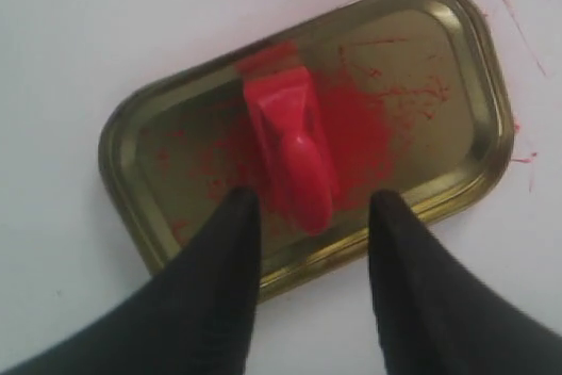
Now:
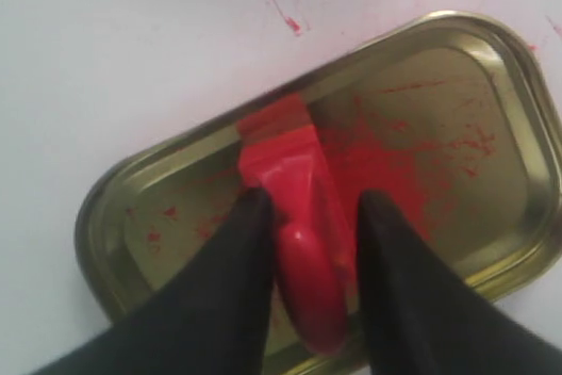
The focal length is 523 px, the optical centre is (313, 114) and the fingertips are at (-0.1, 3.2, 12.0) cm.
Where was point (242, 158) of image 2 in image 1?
[245, 89]
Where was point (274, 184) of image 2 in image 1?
[272, 110]
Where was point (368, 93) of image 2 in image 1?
[351, 44]
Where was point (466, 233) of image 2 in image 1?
[422, 166]
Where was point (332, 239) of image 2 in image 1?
[319, 154]
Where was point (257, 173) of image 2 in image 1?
[260, 99]
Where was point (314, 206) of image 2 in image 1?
[306, 127]
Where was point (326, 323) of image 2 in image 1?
[317, 206]
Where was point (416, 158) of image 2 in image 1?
[386, 101]
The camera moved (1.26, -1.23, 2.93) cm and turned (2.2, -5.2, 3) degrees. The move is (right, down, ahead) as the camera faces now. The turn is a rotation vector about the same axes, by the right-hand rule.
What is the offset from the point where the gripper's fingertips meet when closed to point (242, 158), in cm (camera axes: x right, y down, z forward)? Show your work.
Match in image 1: (245, 89)
Lens distortion: small
Without the rotation = (245, 89) rotated by (-2.2, 5.2, -3) degrees = (292, 112)
Disparity in x = 292 - 242 = 50 px
Pixels from centre = 292 - 313 = -21 px
Depth = (focal length * move right - pixels from centre * move ahead) / disparity = (523 * 1.26 - (-21) * 2.93) / 50 = (658.98 - (-61.53)) / 50 = 720.51 / 50 = 14.4 cm
Right of the camera = (x - centre x) * depth / focal length = (242 - 313) * 14.4 / 523 = -2.0 cm
Down from the camera = (y - centre y) * depth / focal length = (158 - 114) * 14.4 / 523 = 1.2 cm
Offset = (right, down, depth) - fingertips = (-2.0, 1.2, 14.4) - (-0.1, 3.2, 12.0) = (-1.9, -2.0, 2.4) cm
Between the fingers? no
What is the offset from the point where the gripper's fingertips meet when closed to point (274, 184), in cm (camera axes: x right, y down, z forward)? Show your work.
Match in image 1: (272, 110)
Lens distortion: small
Without the rotation = (272, 110) rotated by (-2.2, 5.2, -3) degrees = (320, 131)
Disparity in y = 131 - 184 = -53 px
Pixels from centre = 131 - 114 = 17 px
Depth = (focal length * move down - pixels from centre * move ahead) / disparity = (523 * (-1.23) - 17 * 2.93) / (-53) = (-643.29 - 49.81) / (-53) = -693.1 / (-53) = 13.1 cm
Right of the camera = (x - centre x) * depth / focal length = (274 - 313) * 13.1 / 523 = -1.0 cm
Down from the camera = (y - centre y) * depth / focal length = (184 - 114) * 13.1 / 523 = 1.8 cm
Offset = (right, down, depth) - fingertips = (-1.0, 1.8, 13.1) - (-0.1, 3.2, 12.0) = (-0.9, -1.4, 1.1) cm
Between the fingers? no
